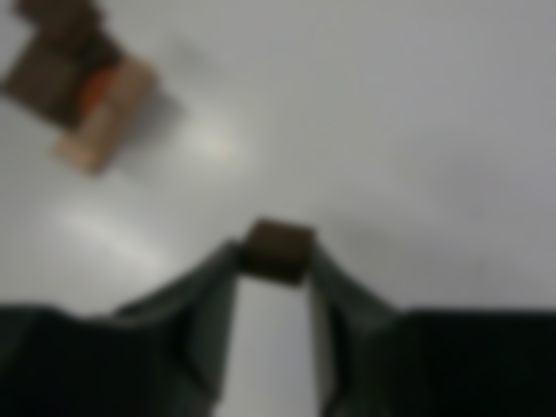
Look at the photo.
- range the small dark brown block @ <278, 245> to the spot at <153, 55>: 0.19 m
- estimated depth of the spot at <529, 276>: 0.25 m
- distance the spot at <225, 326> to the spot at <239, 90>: 0.19 m
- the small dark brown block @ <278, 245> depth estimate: 0.15 m
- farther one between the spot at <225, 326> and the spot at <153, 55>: the spot at <153, 55>
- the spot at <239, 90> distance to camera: 0.25 m
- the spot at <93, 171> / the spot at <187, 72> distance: 0.10 m
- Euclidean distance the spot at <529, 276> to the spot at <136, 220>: 0.29 m
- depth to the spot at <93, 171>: 0.25 m
